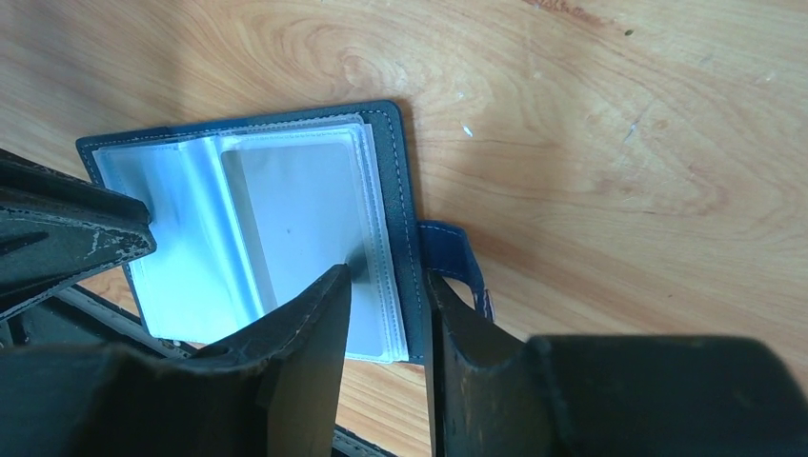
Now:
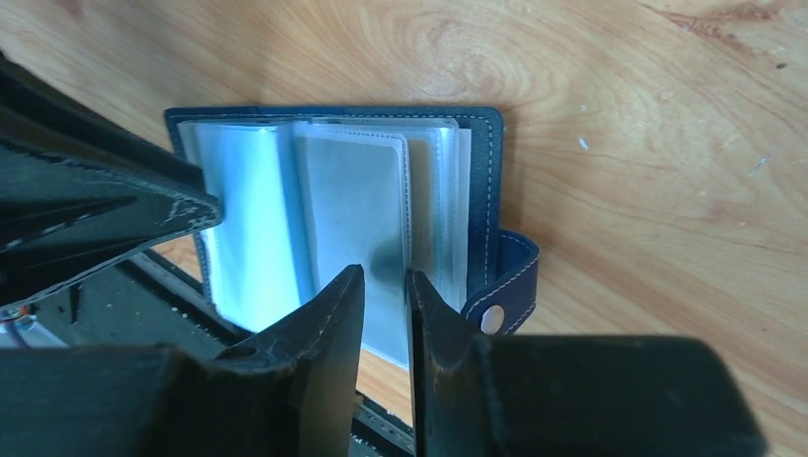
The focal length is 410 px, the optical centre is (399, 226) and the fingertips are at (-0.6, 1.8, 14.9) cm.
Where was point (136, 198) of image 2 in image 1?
[47, 233]
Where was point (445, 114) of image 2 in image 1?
[344, 112]
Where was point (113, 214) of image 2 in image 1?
[24, 252]
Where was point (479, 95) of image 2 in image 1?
[362, 96]
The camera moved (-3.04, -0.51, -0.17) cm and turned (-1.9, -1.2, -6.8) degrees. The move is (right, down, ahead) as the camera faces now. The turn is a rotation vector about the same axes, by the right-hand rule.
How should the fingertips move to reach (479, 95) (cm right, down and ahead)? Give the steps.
Match in image 1: (362, 96)
Lens distortion: small
With the camera's turn undone = (362, 96) rotated by (1.9, 1.2, 6.8) degrees = (387, 78)
Parallax in x = 387 - 479 = -92 px
Pixels from centre = 387 - 399 = -12 px
Depth = (focal length × move right - pixels from centre × move ahead) / parallax = (410 × (-3.04) - (-12) × (-0.17)) / (-92) = (-1246.4 - 2.04) / (-92) = -1248.44 / (-92) = 13.6 cm
Right of the camera = (x - centre x) × depth / focal length = (479 - 399) × 13.6 / 410 = 2.7 cm
Down from the camera = (y - centre y) × depth / focal length = (95 - 226) × 13.6 / 410 = -4.3 cm
From the fingertips = (right, down, depth) - fingertips = (2.7, -4.3, 13.6) - (-0.6, 1.8, 14.9) = (3.3, -6.1, -1.3) cm
Between the fingers? no
